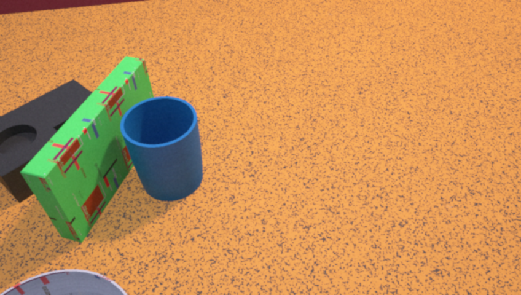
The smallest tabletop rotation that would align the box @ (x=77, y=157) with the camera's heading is 17 deg.
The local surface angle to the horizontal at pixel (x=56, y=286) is 87 deg.
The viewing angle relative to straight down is 44 deg.
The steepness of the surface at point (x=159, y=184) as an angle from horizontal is 87 deg.
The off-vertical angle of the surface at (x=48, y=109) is 90 deg.
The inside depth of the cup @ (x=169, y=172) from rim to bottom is 6 centimetres.
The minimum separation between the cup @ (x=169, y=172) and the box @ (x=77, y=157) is 1 centimetre.
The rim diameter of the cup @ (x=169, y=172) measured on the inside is 5 centimetres.
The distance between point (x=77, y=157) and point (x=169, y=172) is 7 centimetres.
